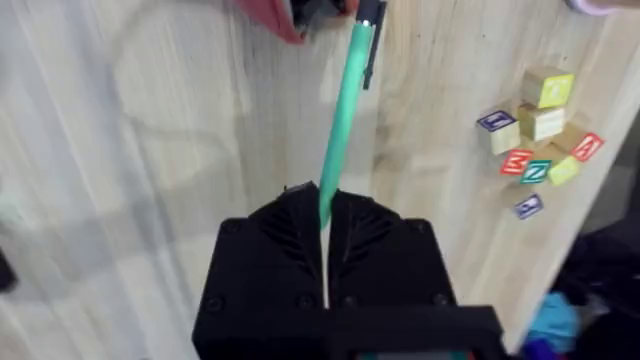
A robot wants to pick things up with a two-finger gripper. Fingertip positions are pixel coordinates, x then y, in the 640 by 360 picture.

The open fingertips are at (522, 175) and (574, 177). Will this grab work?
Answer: No

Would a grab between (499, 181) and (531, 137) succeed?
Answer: Yes

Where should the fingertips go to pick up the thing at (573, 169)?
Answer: [[507, 180], [529, 140]]

